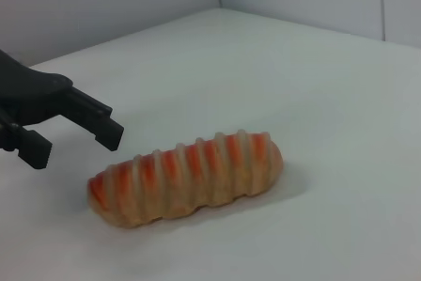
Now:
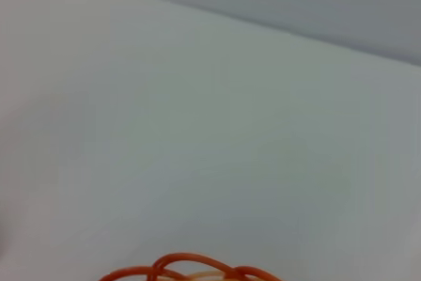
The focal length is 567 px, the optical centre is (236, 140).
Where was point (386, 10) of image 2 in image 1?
out of view
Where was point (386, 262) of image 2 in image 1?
out of view
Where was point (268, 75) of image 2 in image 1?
out of view
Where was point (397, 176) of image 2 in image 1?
out of view
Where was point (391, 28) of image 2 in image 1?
out of view
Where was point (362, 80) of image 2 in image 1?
out of view
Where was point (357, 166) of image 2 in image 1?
out of view
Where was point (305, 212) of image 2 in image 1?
out of view
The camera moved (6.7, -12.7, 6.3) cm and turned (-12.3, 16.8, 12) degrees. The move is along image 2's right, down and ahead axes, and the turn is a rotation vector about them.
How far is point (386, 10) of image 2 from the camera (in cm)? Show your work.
In image 1: out of view, so can't triangulate
Depth by eye ≈ 43.9 cm
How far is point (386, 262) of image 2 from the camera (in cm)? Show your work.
In image 1: out of view, so can't triangulate
Depth by eye ≈ 32.8 cm
